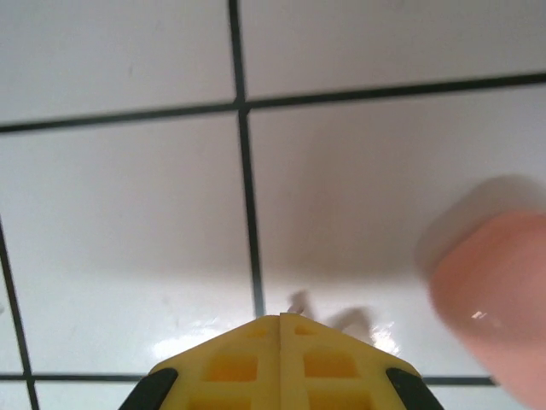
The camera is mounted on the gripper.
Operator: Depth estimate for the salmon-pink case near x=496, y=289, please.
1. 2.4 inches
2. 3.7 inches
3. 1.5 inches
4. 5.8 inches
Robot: 2
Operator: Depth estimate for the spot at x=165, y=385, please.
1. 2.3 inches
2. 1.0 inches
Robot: 1
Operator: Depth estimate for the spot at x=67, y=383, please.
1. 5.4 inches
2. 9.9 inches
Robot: 1
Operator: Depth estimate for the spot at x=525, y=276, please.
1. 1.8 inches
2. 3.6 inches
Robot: 2
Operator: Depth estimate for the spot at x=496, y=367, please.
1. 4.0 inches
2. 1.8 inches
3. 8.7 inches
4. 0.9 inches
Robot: 1
